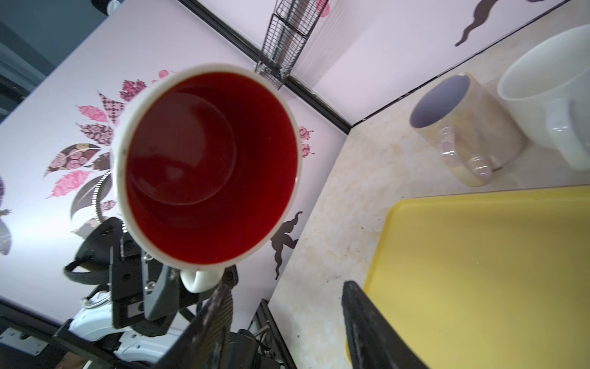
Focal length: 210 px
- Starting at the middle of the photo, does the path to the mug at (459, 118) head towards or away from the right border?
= towards
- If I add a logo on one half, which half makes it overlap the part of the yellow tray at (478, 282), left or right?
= right
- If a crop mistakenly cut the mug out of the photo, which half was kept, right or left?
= left
